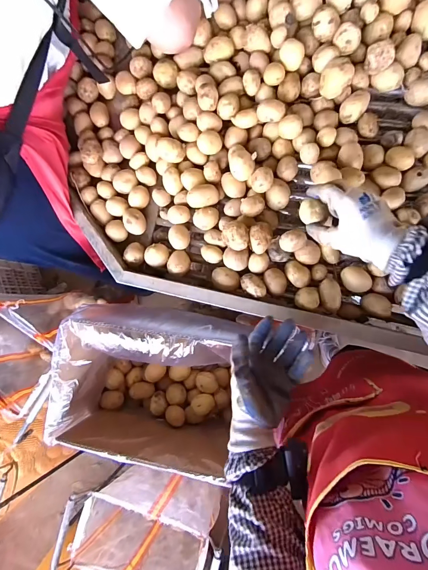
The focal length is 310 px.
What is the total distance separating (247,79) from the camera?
1.790 ft

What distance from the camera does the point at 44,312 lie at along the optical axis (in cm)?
113.2

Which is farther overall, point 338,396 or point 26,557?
point 26,557

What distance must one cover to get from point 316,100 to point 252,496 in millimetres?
626

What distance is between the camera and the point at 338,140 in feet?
1.780

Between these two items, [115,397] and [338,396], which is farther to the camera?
[115,397]

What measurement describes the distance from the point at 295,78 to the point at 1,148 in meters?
0.495

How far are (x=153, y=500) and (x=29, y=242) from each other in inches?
24.94

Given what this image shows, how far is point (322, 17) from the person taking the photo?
1.671 feet

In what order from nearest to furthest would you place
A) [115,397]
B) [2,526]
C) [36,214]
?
[36,214]
[115,397]
[2,526]

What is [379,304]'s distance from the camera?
1.701 ft

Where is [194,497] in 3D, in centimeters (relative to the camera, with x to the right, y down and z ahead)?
(-5.2, 57.2, 83.8)

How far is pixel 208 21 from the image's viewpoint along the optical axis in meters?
0.583

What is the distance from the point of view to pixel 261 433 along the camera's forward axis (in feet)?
1.368

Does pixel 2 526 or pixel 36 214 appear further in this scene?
pixel 2 526

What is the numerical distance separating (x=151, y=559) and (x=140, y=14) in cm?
116.4

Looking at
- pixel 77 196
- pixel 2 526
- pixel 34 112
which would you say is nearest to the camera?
pixel 34 112

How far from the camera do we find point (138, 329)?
57.6 centimetres

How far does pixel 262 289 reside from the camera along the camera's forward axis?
538mm

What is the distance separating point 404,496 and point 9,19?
74.9cm

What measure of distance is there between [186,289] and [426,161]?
1.489 ft

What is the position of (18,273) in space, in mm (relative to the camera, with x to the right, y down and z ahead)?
(-868, -51, 1389)

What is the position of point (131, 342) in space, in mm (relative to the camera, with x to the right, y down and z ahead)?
(-152, 107, 576)
